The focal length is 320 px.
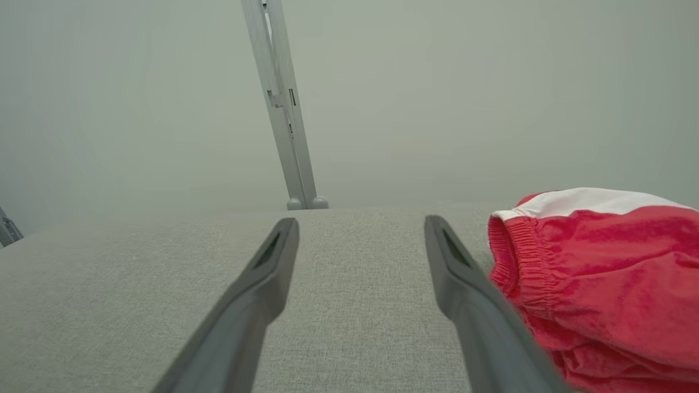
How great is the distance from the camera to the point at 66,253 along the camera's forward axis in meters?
0.43

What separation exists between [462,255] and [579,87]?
0.69 m

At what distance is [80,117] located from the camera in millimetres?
782

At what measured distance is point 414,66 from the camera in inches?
24.52

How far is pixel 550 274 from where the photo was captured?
0.20m

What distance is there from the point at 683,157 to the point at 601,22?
1.119 ft

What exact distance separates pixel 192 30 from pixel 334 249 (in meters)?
0.59

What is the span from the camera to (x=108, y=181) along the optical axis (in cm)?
86.1

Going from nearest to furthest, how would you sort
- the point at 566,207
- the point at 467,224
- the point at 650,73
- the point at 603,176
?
the point at 566,207
the point at 467,224
the point at 650,73
the point at 603,176

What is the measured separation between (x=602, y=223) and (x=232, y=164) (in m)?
0.74

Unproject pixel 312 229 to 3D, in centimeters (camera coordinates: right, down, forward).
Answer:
(-4.9, 4.4, 41.4)

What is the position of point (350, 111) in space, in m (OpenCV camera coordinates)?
(0.002, -0.183, 0.684)

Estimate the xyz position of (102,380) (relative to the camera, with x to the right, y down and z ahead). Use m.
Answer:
(-0.199, 0.148, 0.242)

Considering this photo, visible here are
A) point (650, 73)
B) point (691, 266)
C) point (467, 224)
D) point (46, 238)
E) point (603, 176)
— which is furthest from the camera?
point (603, 176)

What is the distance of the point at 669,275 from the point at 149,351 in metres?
0.39

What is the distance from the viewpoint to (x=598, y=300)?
0.594 ft

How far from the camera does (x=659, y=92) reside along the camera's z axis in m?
0.58

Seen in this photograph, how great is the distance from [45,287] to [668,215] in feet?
2.05

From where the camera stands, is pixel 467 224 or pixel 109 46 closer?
pixel 467 224

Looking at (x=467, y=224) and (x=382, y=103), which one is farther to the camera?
(x=382, y=103)

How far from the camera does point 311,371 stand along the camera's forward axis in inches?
9.05

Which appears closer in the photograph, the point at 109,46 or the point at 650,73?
the point at 650,73

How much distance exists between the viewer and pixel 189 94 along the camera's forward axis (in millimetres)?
718
